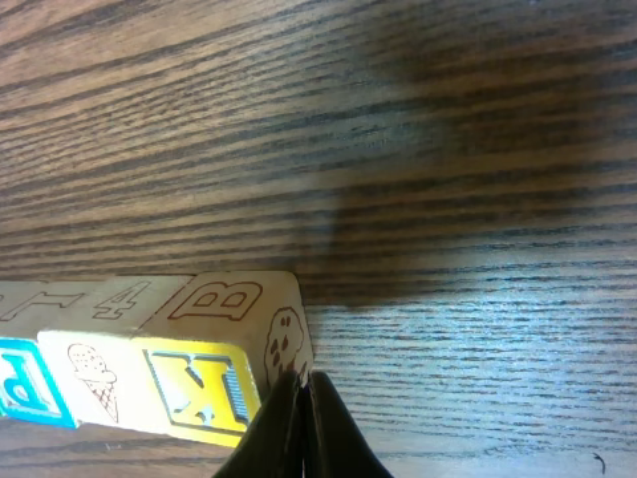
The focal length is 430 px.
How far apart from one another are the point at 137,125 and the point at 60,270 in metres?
0.062

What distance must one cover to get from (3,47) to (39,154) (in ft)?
0.092

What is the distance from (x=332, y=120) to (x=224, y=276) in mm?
50

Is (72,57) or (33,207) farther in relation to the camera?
(33,207)

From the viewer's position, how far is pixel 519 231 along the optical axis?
0.293 feet

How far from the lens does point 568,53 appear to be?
2.93 inches

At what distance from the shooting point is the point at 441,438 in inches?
4.65

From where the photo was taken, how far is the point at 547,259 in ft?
0.295

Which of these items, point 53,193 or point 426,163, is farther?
point 53,193

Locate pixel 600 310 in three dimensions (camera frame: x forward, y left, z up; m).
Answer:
(0.091, -0.059, -0.015)

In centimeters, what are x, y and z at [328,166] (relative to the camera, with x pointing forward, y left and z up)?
(9.5, -0.2, 1.6)

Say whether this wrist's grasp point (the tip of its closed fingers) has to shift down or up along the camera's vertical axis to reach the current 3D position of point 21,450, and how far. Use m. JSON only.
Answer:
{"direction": "down", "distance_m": 0.066}

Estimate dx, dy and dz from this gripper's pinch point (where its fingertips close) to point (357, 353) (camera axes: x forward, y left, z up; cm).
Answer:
(1.9, -1.4, 0.4)

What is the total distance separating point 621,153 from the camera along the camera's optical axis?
0.078m

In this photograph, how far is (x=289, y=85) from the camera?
90mm

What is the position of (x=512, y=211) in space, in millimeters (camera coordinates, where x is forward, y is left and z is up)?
(88, -39, 5)

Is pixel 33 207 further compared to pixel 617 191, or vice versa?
pixel 33 207

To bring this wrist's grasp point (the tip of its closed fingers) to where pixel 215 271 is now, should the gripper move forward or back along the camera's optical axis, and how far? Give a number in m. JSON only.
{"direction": "forward", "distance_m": 0.021}

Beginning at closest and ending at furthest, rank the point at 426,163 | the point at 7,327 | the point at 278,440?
the point at 278,440, the point at 426,163, the point at 7,327

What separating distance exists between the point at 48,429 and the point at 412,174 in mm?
190

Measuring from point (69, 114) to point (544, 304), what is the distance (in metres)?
0.124

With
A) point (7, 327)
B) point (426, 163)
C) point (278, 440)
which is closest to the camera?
point (278, 440)

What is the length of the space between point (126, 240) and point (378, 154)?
7.6 cm

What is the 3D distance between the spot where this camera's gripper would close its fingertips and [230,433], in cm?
1.8

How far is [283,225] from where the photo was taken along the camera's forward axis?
0.104 metres

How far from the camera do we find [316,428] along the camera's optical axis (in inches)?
2.65

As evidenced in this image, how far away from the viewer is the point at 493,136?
3.28 inches
